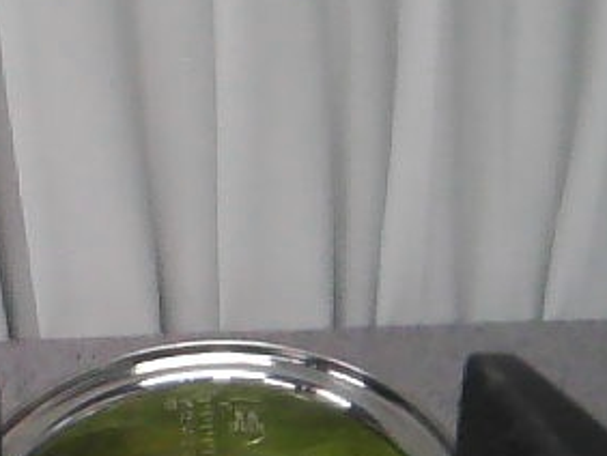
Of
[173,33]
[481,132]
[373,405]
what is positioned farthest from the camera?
[481,132]

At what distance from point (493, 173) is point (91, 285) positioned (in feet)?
1.022

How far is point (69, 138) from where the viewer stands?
0.738 meters

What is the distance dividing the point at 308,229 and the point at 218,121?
0.381 ft

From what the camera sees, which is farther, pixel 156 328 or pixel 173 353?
pixel 156 328

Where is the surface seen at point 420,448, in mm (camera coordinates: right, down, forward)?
(53, 100, 499)

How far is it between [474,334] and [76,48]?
0.364 metres

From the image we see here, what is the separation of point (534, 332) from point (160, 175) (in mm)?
304

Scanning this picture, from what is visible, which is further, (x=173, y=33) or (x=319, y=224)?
(x=319, y=224)

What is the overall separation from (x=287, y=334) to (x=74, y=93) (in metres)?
0.247

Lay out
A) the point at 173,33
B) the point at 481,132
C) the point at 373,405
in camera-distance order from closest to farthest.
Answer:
the point at 373,405 < the point at 173,33 < the point at 481,132

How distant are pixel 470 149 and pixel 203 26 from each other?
0.216m

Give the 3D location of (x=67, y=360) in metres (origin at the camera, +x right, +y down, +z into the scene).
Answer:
(-0.176, 0.099, 0.789)

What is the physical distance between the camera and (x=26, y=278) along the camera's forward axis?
0.803m

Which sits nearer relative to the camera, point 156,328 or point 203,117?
point 203,117

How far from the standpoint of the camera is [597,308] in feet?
2.746

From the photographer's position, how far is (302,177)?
30.46 inches

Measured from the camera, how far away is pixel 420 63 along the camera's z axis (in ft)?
2.371

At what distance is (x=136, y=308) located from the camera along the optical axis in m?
0.816

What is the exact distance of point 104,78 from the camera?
729 mm

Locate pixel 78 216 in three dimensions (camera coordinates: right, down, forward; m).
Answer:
(-0.165, -0.008, 0.769)

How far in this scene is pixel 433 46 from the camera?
2.342 feet

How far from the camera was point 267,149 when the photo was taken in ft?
2.478
